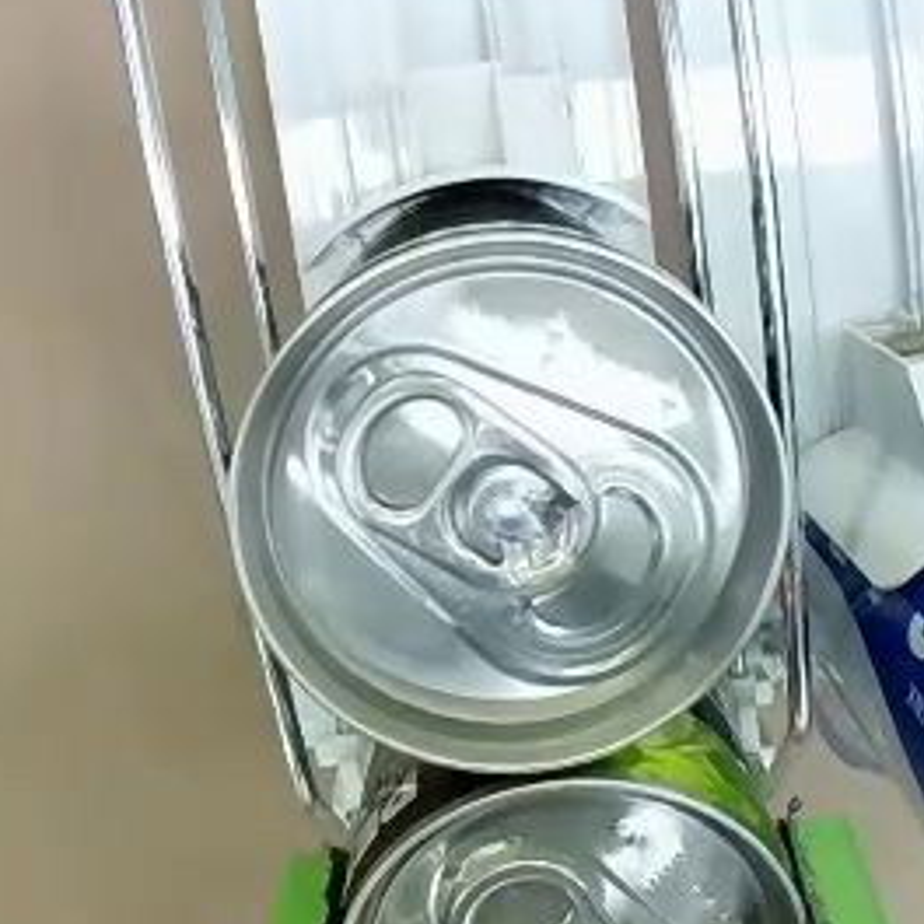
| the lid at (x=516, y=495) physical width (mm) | 50 |
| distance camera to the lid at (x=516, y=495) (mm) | 114 |
